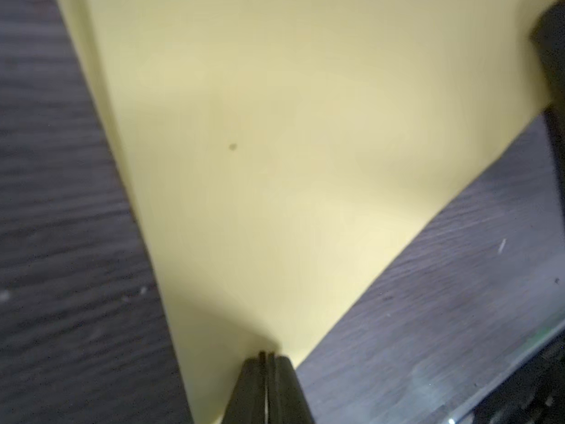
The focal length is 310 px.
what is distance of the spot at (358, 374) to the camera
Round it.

13 centimetres

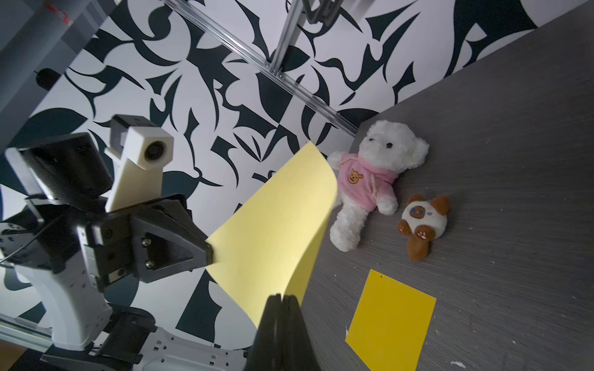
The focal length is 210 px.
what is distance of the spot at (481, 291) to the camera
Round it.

27 centimetres

